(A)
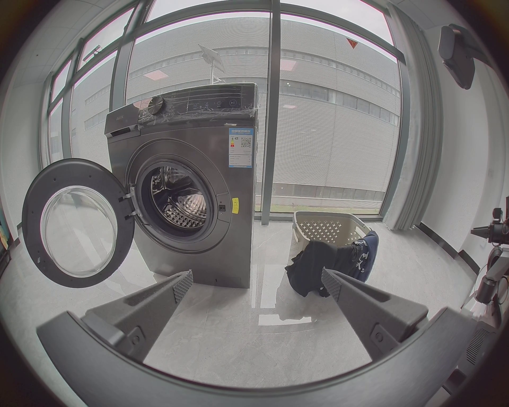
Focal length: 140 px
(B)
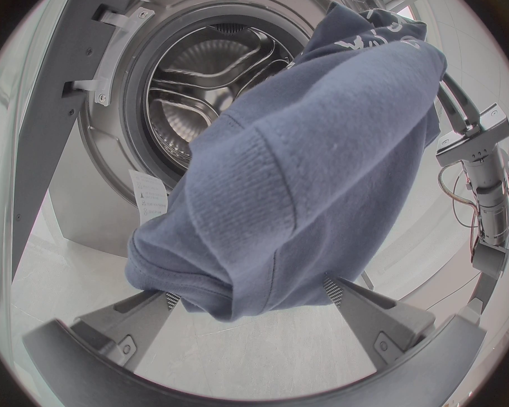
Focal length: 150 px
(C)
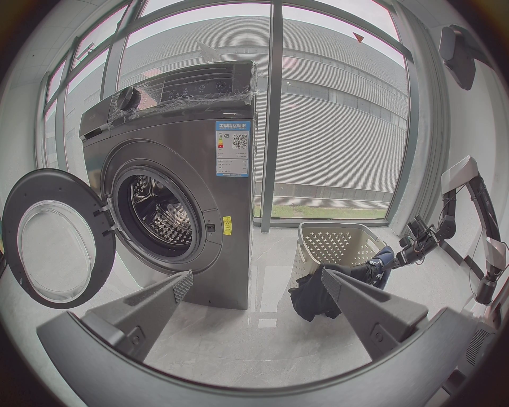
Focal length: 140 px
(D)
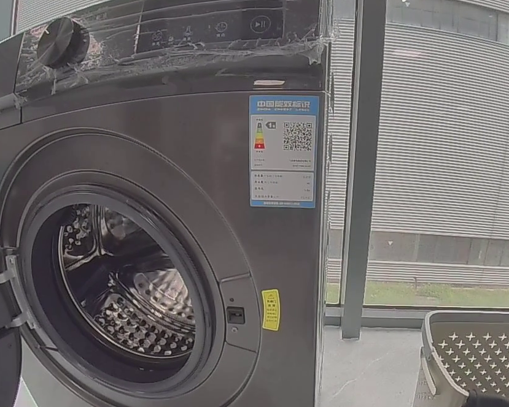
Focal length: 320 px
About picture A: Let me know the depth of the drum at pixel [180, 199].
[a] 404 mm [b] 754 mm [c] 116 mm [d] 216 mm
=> b
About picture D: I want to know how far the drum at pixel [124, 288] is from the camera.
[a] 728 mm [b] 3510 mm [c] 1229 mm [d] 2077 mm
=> a
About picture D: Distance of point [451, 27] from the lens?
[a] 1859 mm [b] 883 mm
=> b
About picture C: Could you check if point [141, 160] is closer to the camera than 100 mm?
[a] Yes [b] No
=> b
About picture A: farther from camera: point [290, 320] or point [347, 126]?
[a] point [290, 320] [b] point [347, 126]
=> b
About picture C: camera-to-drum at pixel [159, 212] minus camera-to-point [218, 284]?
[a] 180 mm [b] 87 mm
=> a
